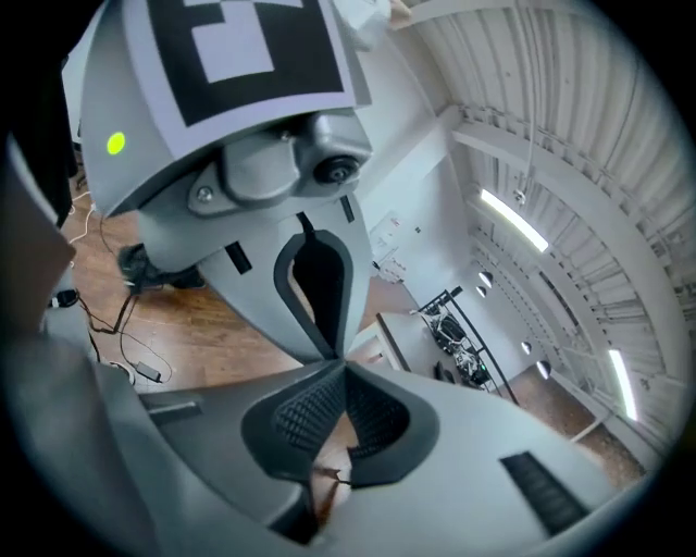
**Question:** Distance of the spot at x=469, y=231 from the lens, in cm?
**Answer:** 417.1cm

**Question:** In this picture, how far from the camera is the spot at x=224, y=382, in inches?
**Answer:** 25.4in

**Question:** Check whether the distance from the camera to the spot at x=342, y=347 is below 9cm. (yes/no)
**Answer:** No

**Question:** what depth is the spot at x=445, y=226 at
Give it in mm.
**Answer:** 3581mm

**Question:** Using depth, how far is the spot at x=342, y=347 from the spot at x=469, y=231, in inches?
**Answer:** 222.8in

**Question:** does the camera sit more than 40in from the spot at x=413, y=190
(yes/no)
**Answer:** Yes

